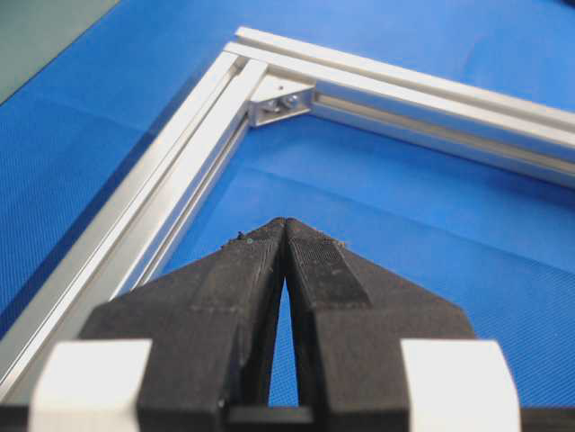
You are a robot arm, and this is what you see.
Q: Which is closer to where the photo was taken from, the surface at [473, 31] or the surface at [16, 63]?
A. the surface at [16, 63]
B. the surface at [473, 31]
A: A
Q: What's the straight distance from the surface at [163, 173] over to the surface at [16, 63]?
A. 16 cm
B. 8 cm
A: A
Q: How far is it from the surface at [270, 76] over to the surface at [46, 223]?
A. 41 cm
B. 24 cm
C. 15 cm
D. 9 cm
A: C
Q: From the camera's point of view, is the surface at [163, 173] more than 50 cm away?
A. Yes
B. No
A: B
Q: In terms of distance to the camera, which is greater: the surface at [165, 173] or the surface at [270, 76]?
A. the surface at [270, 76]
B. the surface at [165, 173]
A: A
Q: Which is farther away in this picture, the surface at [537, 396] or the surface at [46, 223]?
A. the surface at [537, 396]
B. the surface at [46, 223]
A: B
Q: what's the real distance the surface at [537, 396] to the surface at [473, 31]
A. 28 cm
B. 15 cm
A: A
